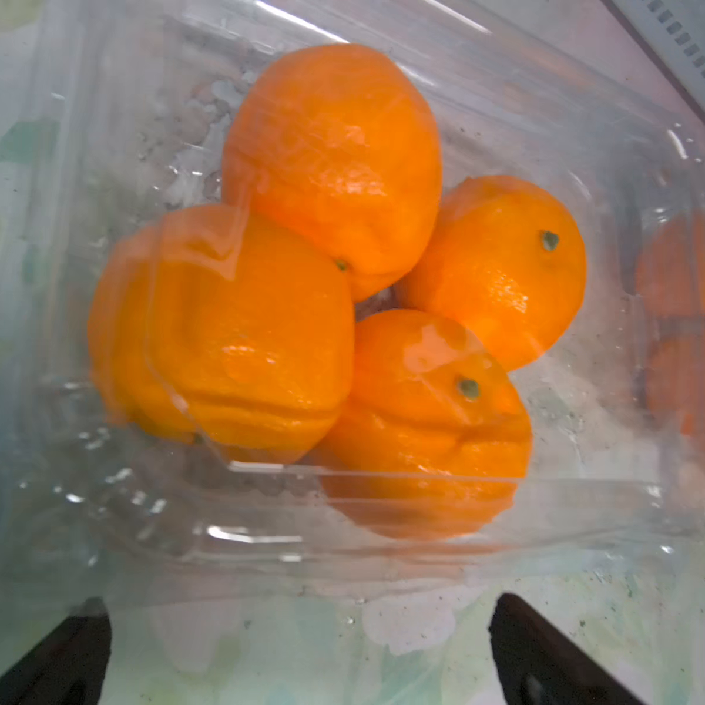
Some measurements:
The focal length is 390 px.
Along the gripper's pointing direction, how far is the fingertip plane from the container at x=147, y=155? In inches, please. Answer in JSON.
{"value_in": 4.5}
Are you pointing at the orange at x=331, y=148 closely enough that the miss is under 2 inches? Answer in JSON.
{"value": false}
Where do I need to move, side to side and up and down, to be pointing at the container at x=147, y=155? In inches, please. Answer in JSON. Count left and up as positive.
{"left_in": 2.4, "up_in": 3.6}
